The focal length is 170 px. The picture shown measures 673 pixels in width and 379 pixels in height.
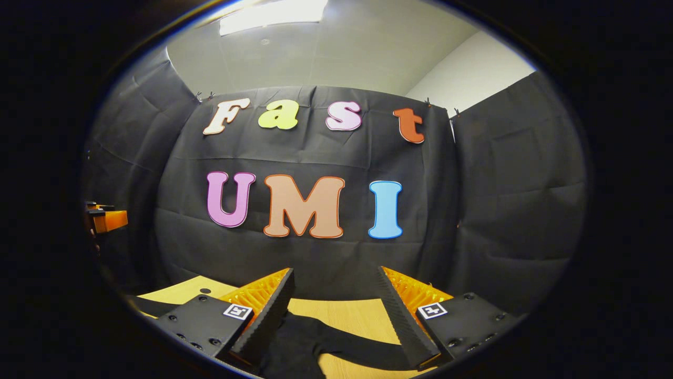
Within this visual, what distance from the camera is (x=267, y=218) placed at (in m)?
0.769

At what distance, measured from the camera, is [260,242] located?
0.747 m

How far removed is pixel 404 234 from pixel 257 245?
0.708 meters

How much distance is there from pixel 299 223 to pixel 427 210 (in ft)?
2.116

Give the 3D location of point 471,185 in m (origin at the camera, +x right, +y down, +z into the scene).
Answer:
(0.811, -0.135, 0.763)

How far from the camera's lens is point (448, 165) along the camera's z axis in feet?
2.842

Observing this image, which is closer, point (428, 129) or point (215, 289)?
point (215, 289)

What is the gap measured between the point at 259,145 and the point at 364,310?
3.441ft

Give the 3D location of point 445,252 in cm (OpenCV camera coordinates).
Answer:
(64.5, 30.2, 80.2)

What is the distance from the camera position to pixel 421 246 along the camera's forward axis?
0.786m

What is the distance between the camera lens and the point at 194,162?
2.434ft

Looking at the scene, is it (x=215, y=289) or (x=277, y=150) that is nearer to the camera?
(x=215, y=289)

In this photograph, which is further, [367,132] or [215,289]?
[367,132]

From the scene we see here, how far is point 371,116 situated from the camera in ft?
2.921

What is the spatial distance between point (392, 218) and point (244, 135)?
0.936 meters

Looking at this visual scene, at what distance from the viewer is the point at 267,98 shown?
885 mm

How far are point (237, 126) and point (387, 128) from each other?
2.931 ft

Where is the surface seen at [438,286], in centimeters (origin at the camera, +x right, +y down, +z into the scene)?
(62.7, 53.8, 78.1)

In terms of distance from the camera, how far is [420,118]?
92.0cm

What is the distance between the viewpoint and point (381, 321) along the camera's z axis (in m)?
0.503

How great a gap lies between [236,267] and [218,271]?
0.402 feet
